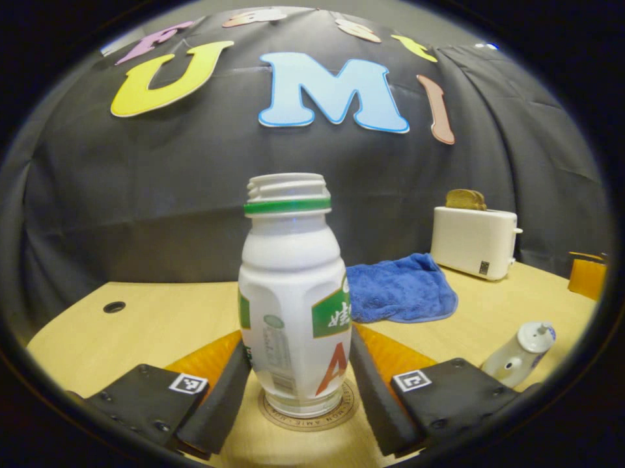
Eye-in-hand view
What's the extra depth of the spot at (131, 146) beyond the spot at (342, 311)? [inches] About 7.5in.
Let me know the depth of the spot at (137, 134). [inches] About 10.9in.
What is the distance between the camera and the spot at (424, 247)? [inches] About 20.6in.
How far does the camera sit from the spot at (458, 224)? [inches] About 15.6in.
